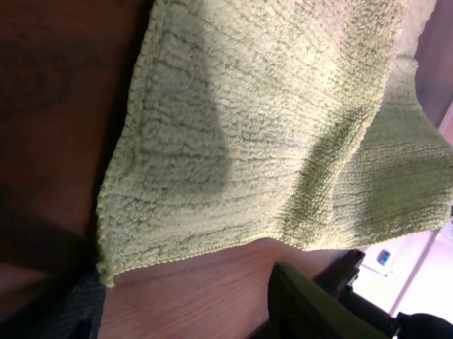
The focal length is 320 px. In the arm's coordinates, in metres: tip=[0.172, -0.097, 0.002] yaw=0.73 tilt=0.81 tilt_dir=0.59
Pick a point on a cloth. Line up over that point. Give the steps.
Cloth: pixel (272, 65)
Spot straight below the gripper: (143, 247)
Gap right in the picture ≈ 0.066 m
Gap up in the picture ≈ 0.047 m
Picture right, in the arm's axes = (cos(yaw), sin(yaw)) = (cos(0.73), sin(0.73)) = (0.745, 0.667)
Picture up, in the arm's axes = (-sin(yaw), cos(yaw)) = (-0.667, 0.745)
Move = gap right × picture right + gap up × picture up = 0.066 × (0.745, 0.667) + 0.047 × (-0.667, 0.745) = (0.018, 0.079) m
Target = tip + move = (0.172, -0.097) + (0.018, 0.079) = (0.190, -0.018) m
Length of the move = √(0.018² + 0.079²) = 0.081 m
Lined up to begin with (within 0.02 m)? 0.081 ≥ 0.02, so no
